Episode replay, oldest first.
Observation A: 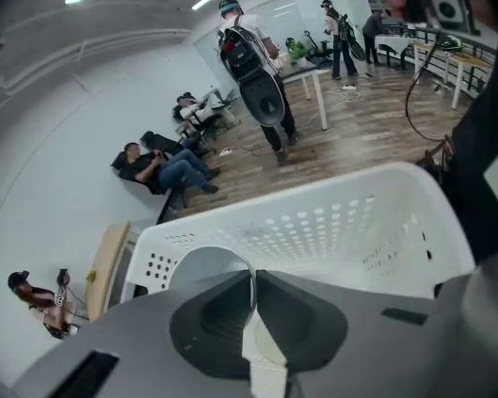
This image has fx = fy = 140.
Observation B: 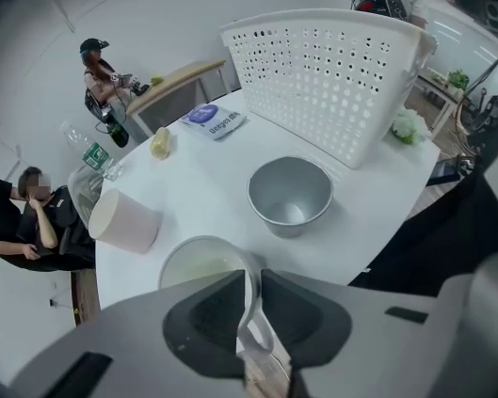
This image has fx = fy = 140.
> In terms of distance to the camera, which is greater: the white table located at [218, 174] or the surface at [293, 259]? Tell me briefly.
the white table located at [218, 174]
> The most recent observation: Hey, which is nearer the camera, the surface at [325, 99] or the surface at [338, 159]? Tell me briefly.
The surface at [325, 99], it seems.
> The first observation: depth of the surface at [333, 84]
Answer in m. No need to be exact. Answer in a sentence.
That's 2.11 m.
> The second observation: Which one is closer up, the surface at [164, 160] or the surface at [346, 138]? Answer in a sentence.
The surface at [346, 138] is closest.
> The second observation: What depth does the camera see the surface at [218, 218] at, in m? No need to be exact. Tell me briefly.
Roughly 0.22 m.
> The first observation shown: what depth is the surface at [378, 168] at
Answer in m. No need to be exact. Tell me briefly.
Maybe 0.08 m.
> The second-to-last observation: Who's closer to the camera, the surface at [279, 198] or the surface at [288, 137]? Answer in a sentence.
The surface at [279, 198] is closer.
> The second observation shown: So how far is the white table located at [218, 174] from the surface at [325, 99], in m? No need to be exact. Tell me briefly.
About 0.21 m, straight-line.
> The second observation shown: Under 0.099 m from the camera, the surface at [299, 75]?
no
